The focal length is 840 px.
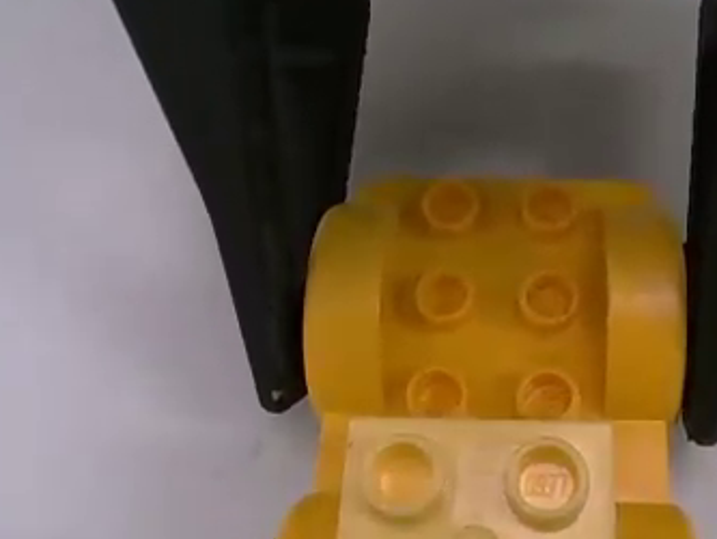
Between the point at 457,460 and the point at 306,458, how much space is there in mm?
51

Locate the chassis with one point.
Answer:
(496, 315)

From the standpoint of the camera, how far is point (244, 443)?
148mm

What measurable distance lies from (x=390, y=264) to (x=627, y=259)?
36 mm

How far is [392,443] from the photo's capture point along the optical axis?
101 mm

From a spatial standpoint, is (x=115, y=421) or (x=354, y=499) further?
(x=115, y=421)

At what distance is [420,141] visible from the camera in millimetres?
172

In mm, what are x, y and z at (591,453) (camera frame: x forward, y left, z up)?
(98, -28, -22)

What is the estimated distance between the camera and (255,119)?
115 mm

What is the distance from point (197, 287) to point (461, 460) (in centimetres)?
7.9

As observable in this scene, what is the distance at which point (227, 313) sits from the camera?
0.525 ft

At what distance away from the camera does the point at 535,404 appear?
12.0 cm

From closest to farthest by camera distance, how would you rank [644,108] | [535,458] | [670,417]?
[535,458]
[670,417]
[644,108]

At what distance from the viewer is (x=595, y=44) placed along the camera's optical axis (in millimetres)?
177

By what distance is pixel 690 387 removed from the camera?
0.117 meters

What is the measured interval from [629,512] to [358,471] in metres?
0.037

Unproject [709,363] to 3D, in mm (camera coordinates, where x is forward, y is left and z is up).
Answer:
(112, -49, -13)

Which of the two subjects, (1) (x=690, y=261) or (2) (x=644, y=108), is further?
(2) (x=644, y=108)
